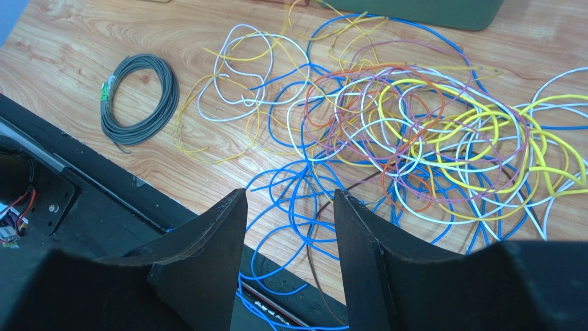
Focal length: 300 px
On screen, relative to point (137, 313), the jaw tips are higher.
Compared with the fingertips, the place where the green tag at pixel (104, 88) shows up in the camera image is higher.
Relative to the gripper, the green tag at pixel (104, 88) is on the left.
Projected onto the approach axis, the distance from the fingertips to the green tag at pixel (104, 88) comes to 24.8 cm.
